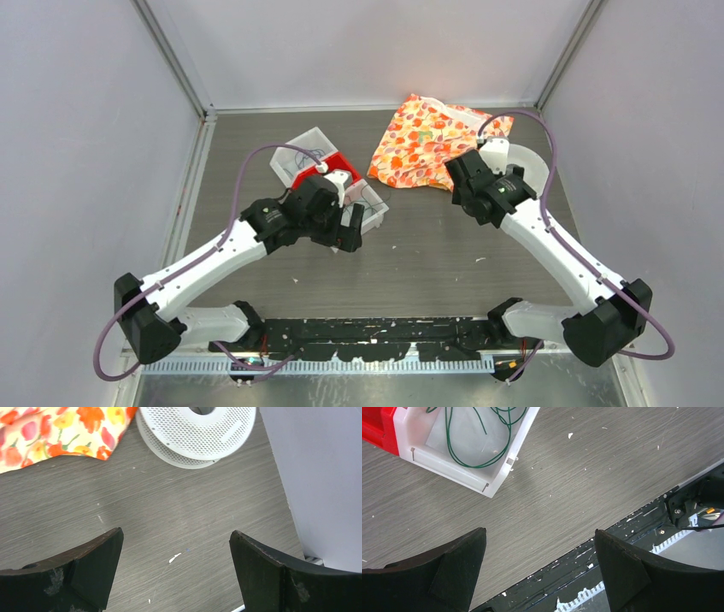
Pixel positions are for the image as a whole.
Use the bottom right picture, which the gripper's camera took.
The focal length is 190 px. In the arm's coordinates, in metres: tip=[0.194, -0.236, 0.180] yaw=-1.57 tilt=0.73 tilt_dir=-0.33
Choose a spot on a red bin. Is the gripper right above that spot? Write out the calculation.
Red bin: at (377, 428)
Going straight down, the gripper lands at: (513, 502)
Gap right in the image ≈ -0.153 m
Gap up in the image ≈ 0.097 m
Image right, in the arm's axes = (cos(yaw), sin(yaw)) = (cos(-1.57), sin(-1.57)) = (0.001, -1.000)
Image up, in the arm's axes = (-sin(yaw), cos(yaw)) = (1.000, 0.001)
Move = gap right × image right + gap up × image up = -0.153 × (0.001, -1.000) + 0.097 × (1.000, 0.001) = (0.097, 0.153) m
Goal = tip + move = (0.194, -0.236) + (0.097, 0.153) = (0.291, -0.083) m
Length of the move = √(0.097² + 0.153²) = 0.181 m
Lined up (within 0.02 m)? 0.181 ≥ 0.02, so no
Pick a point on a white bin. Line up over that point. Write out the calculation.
White bin: at (498, 477)
Going straight down, the gripper lands at: (513, 502)
Gap right in the image ≈ -0.026 m
Gap up in the image ≈ 0.043 m
Image right, in the arm's axes = (cos(yaw), sin(yaw)) = (cos(-1.57), sin(-1.57)) = (0.001, -1.000)
Image up, in the arm's axes = (-sin(yaw), cos(yaw)) = (1.000, 0.001)
Move = gap right × image right + gap up × image up = -0.026 × (0.001, -1.000) + 0.043 × (1.000, 0.001) = (0.043, 0.026) m
Goal = tip + move = (0.194, -0.236) + (0.043, 0.026) = (0.237, -0.210) m
Length of the move = √(0.043² + 0.026²) = 0.050 m
Lined up already (within 0.02 m)? 0.050 ≥ 0.02, so no
